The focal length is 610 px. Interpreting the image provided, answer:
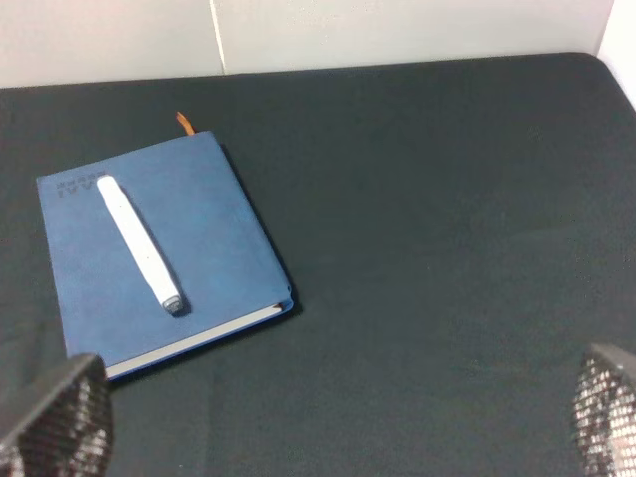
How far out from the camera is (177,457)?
373 millimetres

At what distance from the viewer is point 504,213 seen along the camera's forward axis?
1.651 ft

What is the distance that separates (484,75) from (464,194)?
0.595 ft

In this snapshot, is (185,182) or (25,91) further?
(25,91)

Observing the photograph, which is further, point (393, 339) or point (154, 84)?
point (154, 84)

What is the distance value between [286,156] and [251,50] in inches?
6.14

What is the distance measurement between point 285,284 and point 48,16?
15.35 inches

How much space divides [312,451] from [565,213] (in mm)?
285

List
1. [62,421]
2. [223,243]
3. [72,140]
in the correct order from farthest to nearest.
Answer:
[72,140] → [223,243] → [62,421]

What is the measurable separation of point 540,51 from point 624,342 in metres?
0.368

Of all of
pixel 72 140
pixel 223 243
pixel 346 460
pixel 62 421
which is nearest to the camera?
pixel 62 421

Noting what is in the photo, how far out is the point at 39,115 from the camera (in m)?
0.602

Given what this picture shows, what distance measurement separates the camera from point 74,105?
2.009ft

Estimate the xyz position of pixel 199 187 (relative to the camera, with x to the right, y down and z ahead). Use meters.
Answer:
(-0.098, -0.042, 0.506)

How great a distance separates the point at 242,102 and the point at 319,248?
209 millimetres

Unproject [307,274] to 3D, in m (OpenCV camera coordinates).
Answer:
(-0.008, 0.028, 0.464)

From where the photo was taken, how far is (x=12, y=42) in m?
0.627

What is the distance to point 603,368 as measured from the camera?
3.99 inches

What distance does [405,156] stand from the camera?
0.553m

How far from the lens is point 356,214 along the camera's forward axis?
50.6cm

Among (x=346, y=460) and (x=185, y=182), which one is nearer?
(x=346, y=460)

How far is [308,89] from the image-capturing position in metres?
0.625

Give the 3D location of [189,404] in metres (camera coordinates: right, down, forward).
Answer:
(-0.083, 0.107, 0.396)
